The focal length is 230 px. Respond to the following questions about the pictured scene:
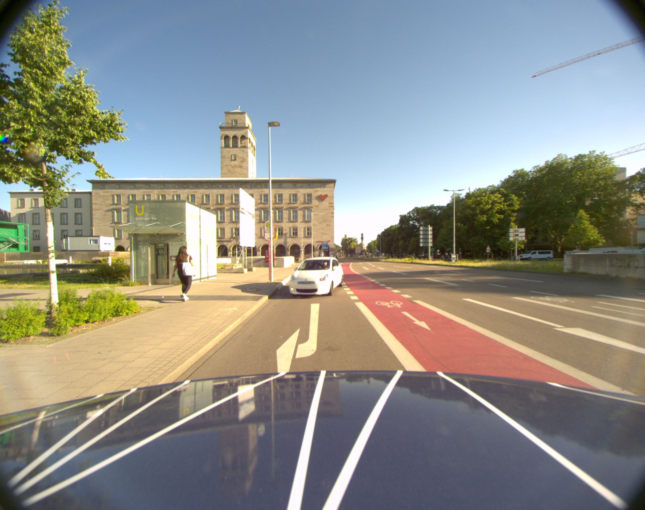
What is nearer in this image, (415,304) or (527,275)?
(415,304)

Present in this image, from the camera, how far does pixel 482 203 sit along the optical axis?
2018 inches

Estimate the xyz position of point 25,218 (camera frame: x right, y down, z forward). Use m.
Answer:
(-76.58, -10.13, 58.20)

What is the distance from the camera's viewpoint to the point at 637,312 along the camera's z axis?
5.70 m

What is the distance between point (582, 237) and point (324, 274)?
34869 millimetres

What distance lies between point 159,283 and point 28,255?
184ft

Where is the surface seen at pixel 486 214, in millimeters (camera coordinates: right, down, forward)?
(40448, -10600, 56306)

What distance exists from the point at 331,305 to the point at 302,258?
160 ft

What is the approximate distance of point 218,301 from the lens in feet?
25.6

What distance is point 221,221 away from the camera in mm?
55472

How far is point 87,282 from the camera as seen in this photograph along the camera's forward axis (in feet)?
40.2

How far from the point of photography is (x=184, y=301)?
733 cm

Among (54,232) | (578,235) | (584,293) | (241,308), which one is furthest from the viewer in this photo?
(54,232)

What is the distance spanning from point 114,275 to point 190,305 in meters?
11.0

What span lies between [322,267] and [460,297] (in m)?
5.41

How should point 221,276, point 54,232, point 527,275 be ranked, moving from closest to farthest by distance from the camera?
point 527,275
point 221,276
point 54,232

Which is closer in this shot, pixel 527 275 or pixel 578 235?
pixel 527 275

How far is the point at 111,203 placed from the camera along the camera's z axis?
5498 centimetres

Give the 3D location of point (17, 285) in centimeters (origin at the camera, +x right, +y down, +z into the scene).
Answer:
(-1526, 137, 1130)

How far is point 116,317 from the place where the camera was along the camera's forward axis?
546cm

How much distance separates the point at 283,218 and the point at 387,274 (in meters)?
42.4

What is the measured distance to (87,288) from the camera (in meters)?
10.8

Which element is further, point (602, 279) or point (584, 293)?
point (602, 279)
